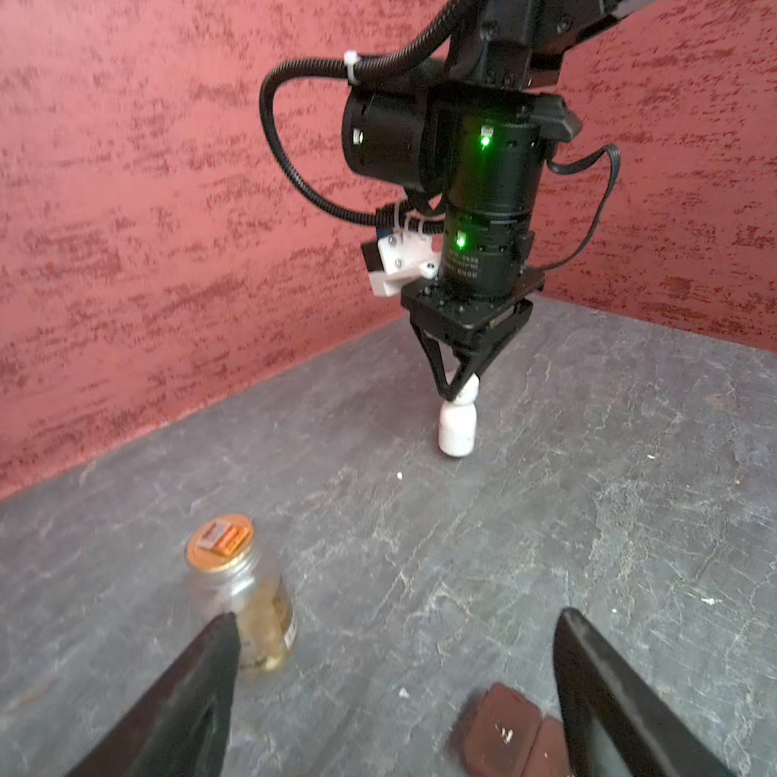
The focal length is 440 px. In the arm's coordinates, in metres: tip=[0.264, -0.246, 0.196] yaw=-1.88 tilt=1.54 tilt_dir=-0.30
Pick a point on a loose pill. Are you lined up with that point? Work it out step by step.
Loose pill: pixel (398, 475)
Going straight down, the gripper lands: below the picture
Gap right in the picture ~ -0.010 m
Gap up in the picture ~ 0.274 m
Picture right, in the arm's axes = (cos(yaw), sin(yaw)) = (cos(-1.88), sin(-1.88)) = (-0.304, -0.953)
Picture up, in the arm's axes = (-sin(yaw), cos(yaw)) = (0.953, -0.304)
Move = gap right * picture right + gap up * picture up = -0.010 * (-0.304, -0.953) + 0.274 * (0.953, -0.304) = (0.264, -0.074) m
Goal = tip + move = (0.264, -0.246) + (0.264, -0.074) = (0.528, -0.320) m
Length of the move = sqrt(0.264**2 + (-0.074)**2) = 0.274 m
Lined up (within 0.02 m)? 0.274 >= 0.02, so no
